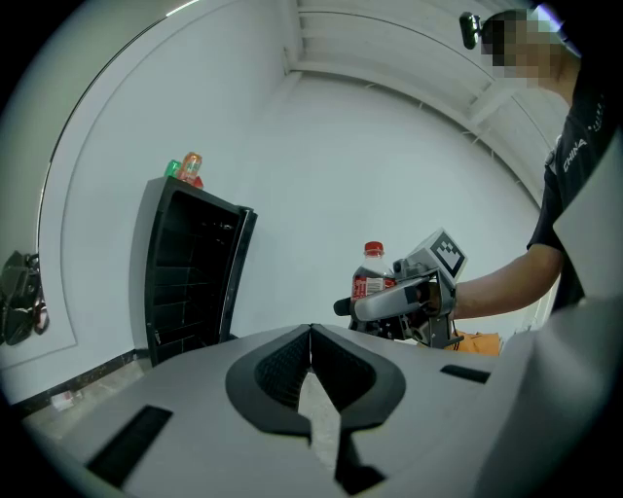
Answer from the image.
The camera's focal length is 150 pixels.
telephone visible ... no
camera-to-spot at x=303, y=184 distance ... 96.1cm
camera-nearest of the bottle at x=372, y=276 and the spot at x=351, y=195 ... the bottle at x=372, y=276
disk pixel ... not in the image
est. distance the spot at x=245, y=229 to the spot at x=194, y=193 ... 27.8cm
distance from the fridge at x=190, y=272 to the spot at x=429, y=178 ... 170.3cm
